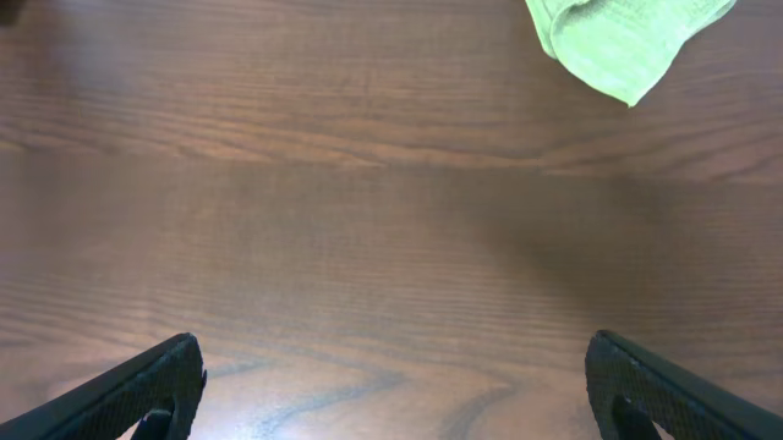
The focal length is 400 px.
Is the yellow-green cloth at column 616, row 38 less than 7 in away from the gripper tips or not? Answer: no
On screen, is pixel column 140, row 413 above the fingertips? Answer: no
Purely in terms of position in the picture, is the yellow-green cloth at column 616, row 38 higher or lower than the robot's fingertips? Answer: higher
